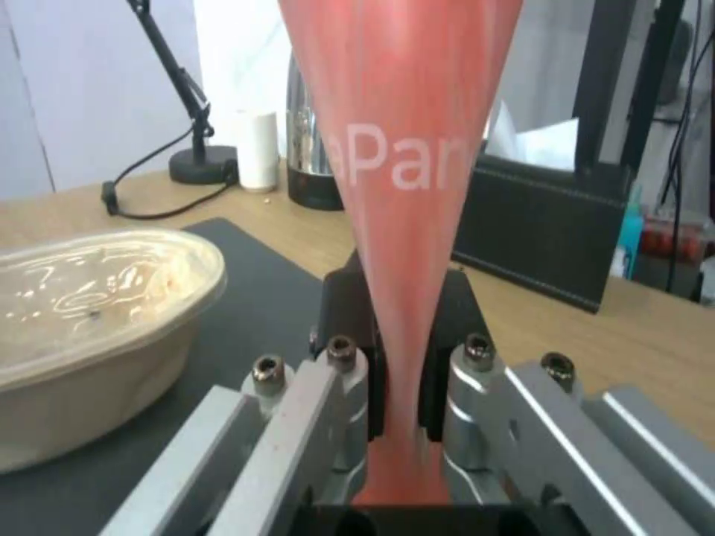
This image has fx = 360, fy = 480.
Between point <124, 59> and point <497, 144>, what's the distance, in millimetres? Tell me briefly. distance from point <124, 59> to point <497, 144> is roughly 980 millimetres
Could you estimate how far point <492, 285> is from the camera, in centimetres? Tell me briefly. Point <492, 285> lies at roughly 35.1 centimetres from the camera.
